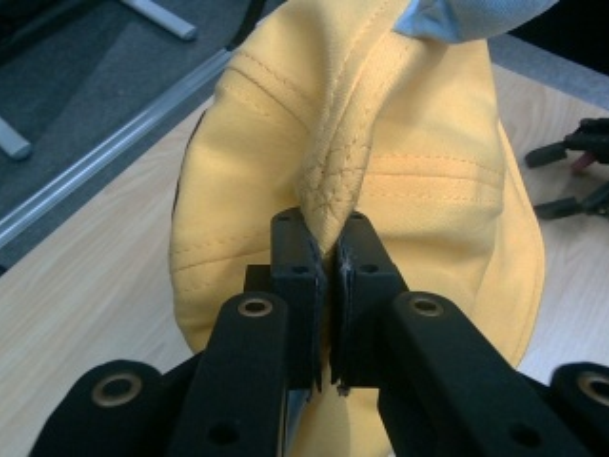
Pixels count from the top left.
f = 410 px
Quick one: pixel (497,162) or the metal rail near (65,185), which is farther out from the camera?
1: the metal rail near (65,185)
2: pixel (497,162)
1
Find the depth of pixel (109,351).
1: 136 millimetres
2: 231 millimetres
3: 393 millimetres
3
How far off is the metal rail near (65,185) from pixel (349,282)?
1: 1340 millimetres
2: 747 millimetres
3: 416 millimetres
1
Tell me: pixel (33,294) or pixel (349,282), which is nearer the camera?
1: pixel (33,294)
2: pixel (349,282)
2
What is the depth value of pixel (318,320)?
1: 57 millimetres
2: 26 millimetres
3: 39 millimetres
4: 84 millimetres
4
Compute the depth of pixel (368,141) in camera coordinates.
1: 211 millimetres
2: 97 millimetres
3: 460 millimetres
2
How far away does pixel (301,282) sit from the point where this was shot?
1: 40 millimetres
2: 164 millimetres
3: 20 millimetres
4: 81 millimetres
4
